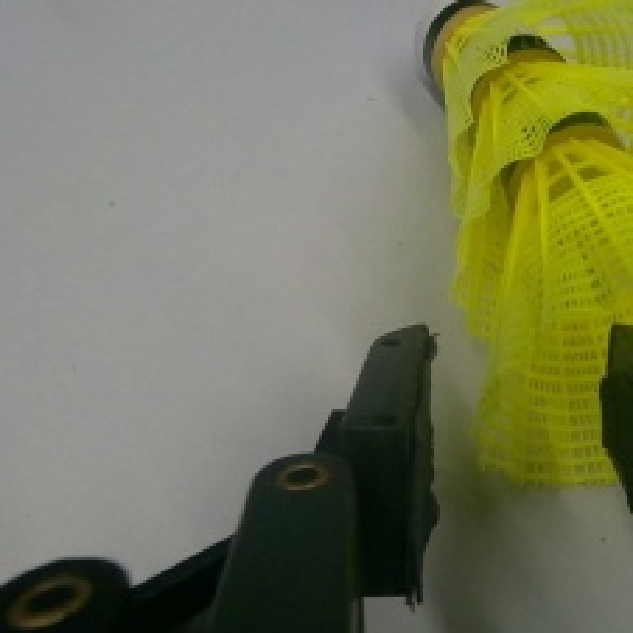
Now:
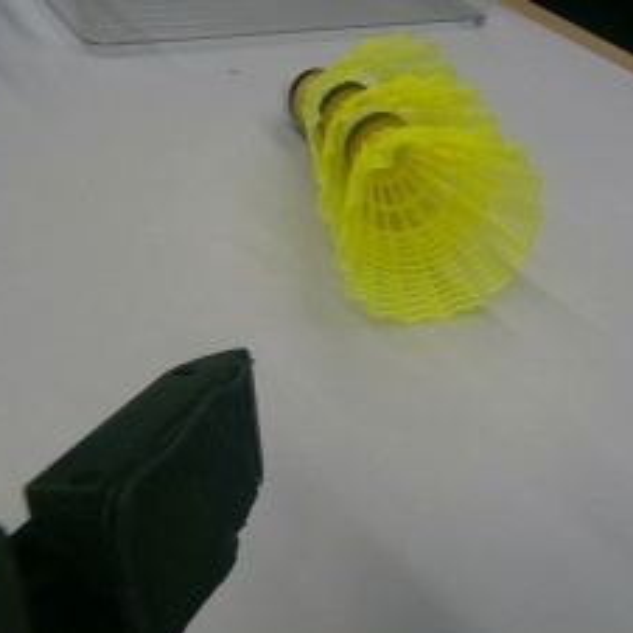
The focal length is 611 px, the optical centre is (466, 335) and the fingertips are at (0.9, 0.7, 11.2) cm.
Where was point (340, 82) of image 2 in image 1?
[514, 35]
